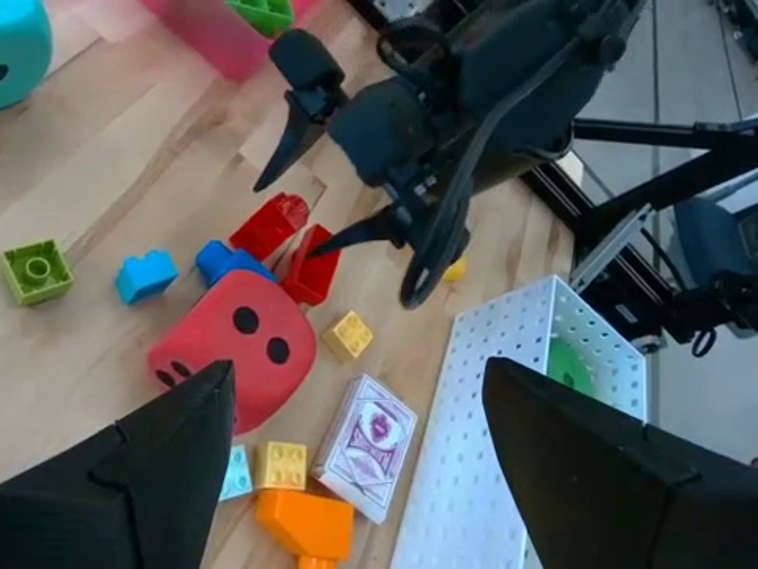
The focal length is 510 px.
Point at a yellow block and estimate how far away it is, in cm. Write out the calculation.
Pixel: (278, 455)
Edges: (257, 464), (306, 466)
Size in pixels = √((306 − 257)² + (466 − 464)²) = 49 px
Physical size ≈ 3.6 cm
Distance = focal length × physical size ÷ size in pixels = 510 × 3.6 ÷ 49 = 37.5 cm
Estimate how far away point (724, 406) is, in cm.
262.2
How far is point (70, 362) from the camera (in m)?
0.326
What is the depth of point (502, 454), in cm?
9.7
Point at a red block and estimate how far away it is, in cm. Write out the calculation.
Pixel: (278, 218)
Edges: (246, 250), (301, 198)
Size in pixels = √((301 − 246)² + (250 − 198)²) = 76 px
Physical size ≈ 6.0 cm
Distance = focal length × physical size ÷ size in pixels = 510 × 6.0 ÷ 76 = 40.3 cm
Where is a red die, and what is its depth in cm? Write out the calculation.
Pixel: (243, 326)
Edges: (194, 308), (285, 399)
Size in pixels = √((285 − 194)² + (399 − 308)²) = 129 px
Physical size ≈ 7.7 cm
Distance = focal length × physical size ÷ size in pixels = 510 × 7.7 ÷ 129 = 30.4 cm
